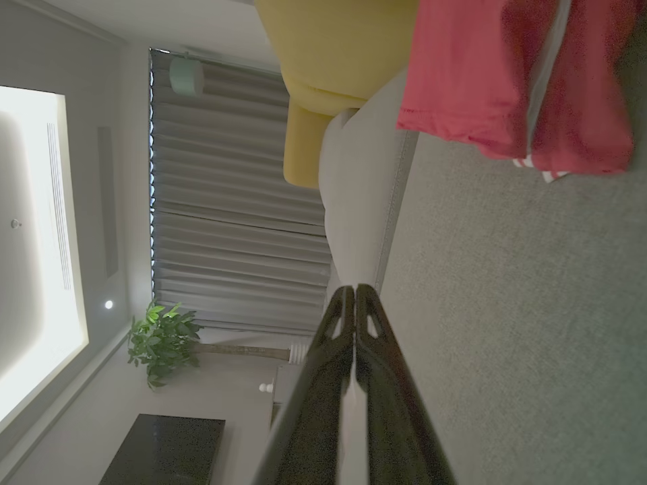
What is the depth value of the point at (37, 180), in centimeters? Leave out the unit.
250.9
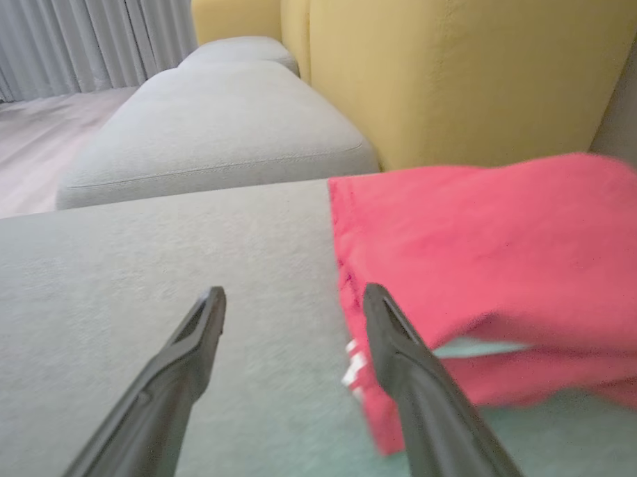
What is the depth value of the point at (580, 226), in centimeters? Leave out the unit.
18.7
